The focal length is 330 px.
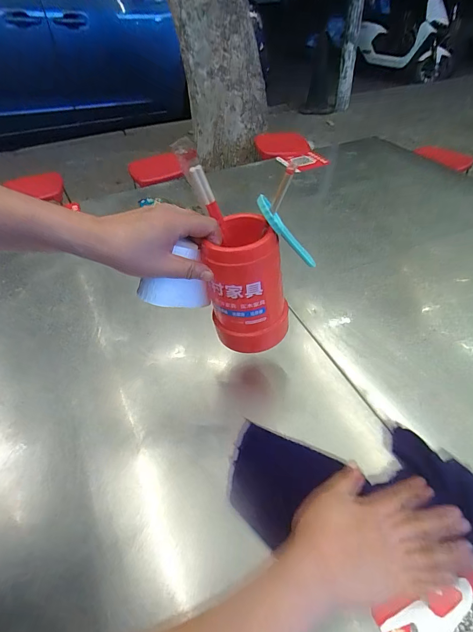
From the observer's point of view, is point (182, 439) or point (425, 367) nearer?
point (182, 439)

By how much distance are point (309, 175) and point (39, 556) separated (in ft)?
3.07

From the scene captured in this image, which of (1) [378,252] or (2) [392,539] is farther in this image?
(1) [378,252]

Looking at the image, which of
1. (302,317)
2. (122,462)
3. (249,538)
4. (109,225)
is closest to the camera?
(109,225)

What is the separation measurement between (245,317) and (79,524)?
11.60 inches

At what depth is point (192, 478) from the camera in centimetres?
39.3

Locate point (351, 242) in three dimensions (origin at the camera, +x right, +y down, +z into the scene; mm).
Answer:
(233, -149, 678)

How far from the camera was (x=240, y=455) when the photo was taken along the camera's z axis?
40.4cm

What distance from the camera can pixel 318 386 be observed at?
46.1cm

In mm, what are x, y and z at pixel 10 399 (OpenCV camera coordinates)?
(-326, 121, 483)

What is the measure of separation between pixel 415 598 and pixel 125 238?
0.42m

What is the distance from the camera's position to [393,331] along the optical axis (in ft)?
1.70

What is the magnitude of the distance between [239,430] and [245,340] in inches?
4.70

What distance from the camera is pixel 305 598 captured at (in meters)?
0.26

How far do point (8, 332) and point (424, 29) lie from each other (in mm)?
2832

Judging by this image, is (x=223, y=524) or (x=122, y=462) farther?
(x=122, y=462)

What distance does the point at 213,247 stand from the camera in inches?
13.00

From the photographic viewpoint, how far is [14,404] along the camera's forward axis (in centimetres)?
47.8

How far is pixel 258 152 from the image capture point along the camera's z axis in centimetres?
205.6

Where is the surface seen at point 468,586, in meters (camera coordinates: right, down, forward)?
(0.212, 0.247, 0.305)

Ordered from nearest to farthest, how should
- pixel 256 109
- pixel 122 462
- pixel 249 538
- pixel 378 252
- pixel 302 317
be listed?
1. pixel 249 538
2. pixel 122 462
3. pixel 302 317
4. pixel 378 252
5. pixel 256 109

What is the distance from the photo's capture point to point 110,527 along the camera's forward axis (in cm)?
36.7

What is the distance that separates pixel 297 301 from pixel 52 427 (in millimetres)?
411
